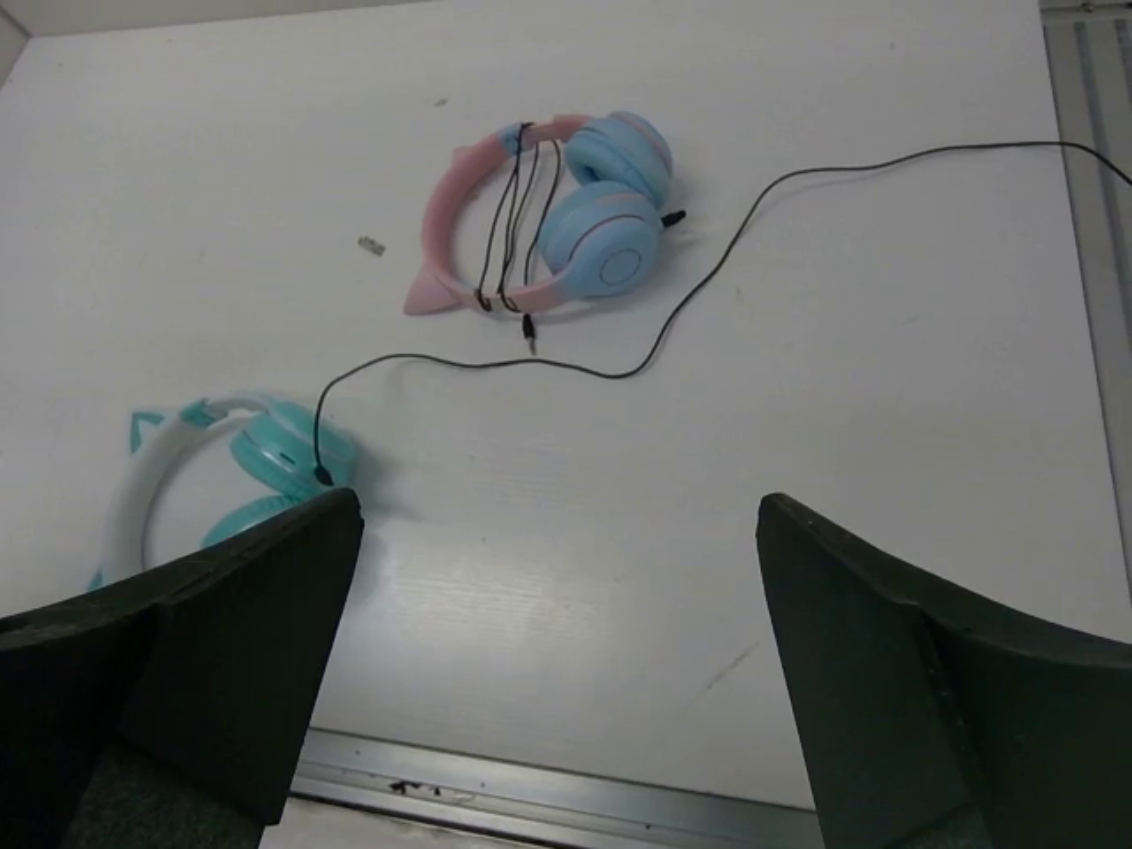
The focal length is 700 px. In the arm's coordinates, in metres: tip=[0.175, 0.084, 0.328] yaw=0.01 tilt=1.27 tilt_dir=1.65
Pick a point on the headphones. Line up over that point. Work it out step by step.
Headphones: pixel (598, 239)
Where the gripper would land: (682, 641)
Offset right in the image ≈ -0.039 m
Offset up in the image ≈ 0.260 m
Image right, in the arm's axes = (cos(yaw), sin(yaw)) = (cos(0.01), sin(0.01)) = (1.000, 0.010)
Image up, in the arm's axes = (-sin(yaw), cos(yaw)) = (-0.010, 1.000)
Move = offset right × image right + offset up × image up = -0.039 × (1.000, 0.010) + 0.260 × (-0.010, 1.000) = (-0.042, 0.260) m
New position = tip + move = (0.175, 0.084) + (-0.042, 0.260) = (0.133, 0.344) m
Distance to move = √((-0.042)² + 0.260²) = 0.263 m
Lined up before the move (within 0.02 m)? 0.263 ≥ 0.02, so no
